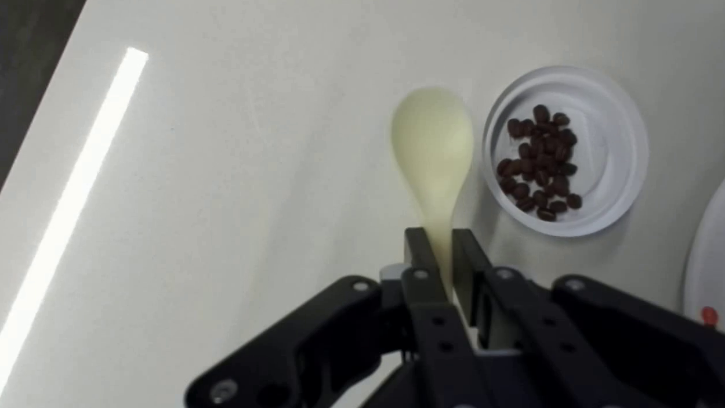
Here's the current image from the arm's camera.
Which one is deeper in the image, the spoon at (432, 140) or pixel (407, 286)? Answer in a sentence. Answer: Comparing the spoon at (432, 140) and pixel (407, 286), the more distant object is the spoon at (432, 140).
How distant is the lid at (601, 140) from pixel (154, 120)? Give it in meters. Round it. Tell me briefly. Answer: Straight-line distance, pixel (154, 120) to the lid at (601, 140): 0.25 m.
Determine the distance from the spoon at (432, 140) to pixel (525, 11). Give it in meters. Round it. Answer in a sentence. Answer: Between the spoon at (432, 140) and pixel (525, 11), the distance is 0.12 m.
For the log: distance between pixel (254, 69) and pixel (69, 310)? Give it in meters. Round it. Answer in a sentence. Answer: The real-world distance between pixel (254, 69) and pixel (69, 310) is approximately 0.16 m.
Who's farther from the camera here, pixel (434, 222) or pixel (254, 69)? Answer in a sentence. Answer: Out of pixel (434, 222) and pixel (254, 69), the one further from the camera is pixel (254, 69).
